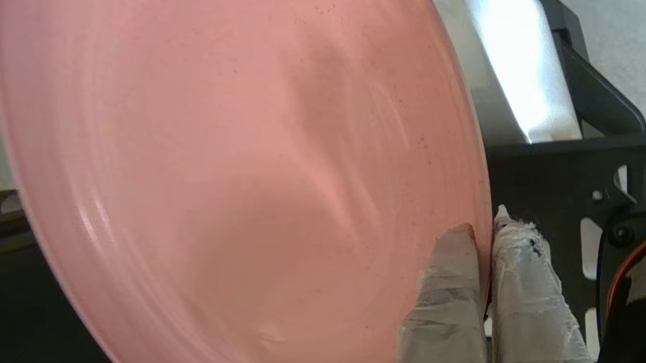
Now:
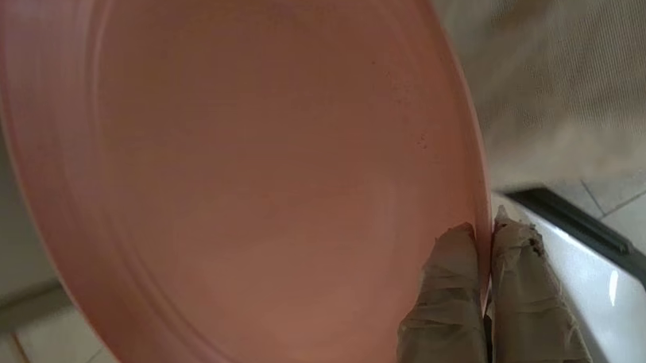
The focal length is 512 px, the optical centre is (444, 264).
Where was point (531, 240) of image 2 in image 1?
on the gripper
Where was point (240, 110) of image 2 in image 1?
out of view
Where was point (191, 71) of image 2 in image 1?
out of view
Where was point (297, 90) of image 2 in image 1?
out of view
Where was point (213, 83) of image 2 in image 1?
out of view
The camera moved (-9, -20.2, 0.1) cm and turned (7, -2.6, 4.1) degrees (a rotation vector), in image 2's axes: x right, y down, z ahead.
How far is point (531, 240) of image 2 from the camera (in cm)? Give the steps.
In image 1: it moves with the camera, so can't triangulate
Estimated depth: about 12.2 cm
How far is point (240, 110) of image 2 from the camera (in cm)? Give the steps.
In image 1: out of view, so can't triangulate
Estimated depth: about 17.8 cm
